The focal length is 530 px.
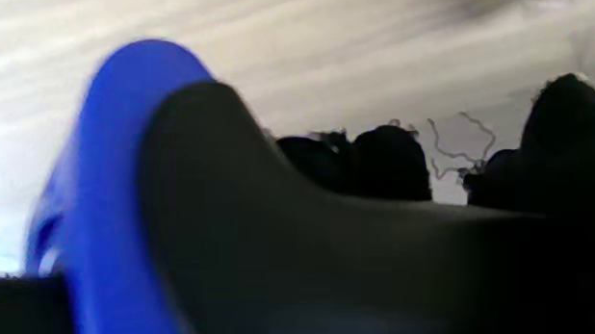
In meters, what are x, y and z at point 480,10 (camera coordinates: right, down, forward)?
(0.068, -0.058, 0.185)

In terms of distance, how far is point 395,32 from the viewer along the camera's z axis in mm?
195

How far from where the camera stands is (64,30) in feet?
0.611

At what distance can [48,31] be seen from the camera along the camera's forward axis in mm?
187

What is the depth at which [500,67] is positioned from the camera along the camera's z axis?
220 millimetres

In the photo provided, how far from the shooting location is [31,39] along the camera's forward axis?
0.627ft

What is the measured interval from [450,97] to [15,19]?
173mm

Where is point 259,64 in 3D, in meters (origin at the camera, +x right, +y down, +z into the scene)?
(-0.014, -0.041, 0.210)

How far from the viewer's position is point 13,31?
187mm

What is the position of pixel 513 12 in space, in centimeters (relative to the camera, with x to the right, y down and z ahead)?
(8.1, -5.8, 18.7)

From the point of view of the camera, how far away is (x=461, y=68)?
219mm

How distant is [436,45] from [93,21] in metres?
0.124

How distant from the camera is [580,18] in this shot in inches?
7.52

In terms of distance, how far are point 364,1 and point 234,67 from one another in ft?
0.196

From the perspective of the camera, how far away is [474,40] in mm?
202
